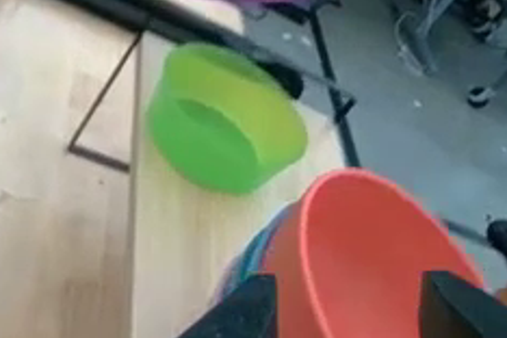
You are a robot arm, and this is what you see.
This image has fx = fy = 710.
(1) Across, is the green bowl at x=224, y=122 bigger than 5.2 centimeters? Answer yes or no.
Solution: yes
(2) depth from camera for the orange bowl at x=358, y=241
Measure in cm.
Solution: Somewhere near 33.9 centimeters.
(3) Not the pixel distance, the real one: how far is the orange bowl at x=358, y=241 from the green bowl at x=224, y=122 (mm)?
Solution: Just about 194 millimeters.
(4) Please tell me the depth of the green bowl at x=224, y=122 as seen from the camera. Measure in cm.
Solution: Around 50.2 centimeters.
